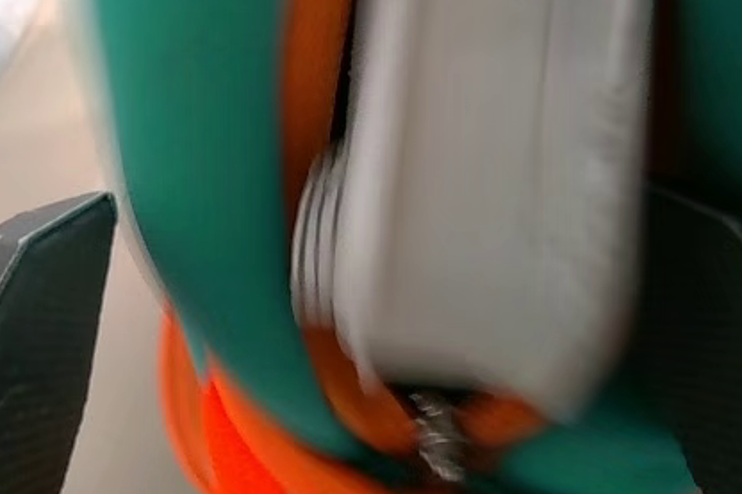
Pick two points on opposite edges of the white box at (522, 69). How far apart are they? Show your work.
Physical size ~ 2.9 cm
Endpoints: (360, 39), (647, 92)
Size in pixels = sqrt((647 - 360)**2 + (92 - 39)**2) = 292 px
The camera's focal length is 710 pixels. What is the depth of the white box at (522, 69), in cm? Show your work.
Distance from the camera = focal length * physical size / size in pixels = 710 * 2.9 / 292 = 7.1 cm
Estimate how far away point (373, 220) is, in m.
0.074
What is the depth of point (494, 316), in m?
0.077
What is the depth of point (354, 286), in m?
0.077
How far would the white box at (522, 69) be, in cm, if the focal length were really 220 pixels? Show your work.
Distance from the camera = focal length * physical size / size in pixels = 220 * 2.9 / 292 = 2.2 cm
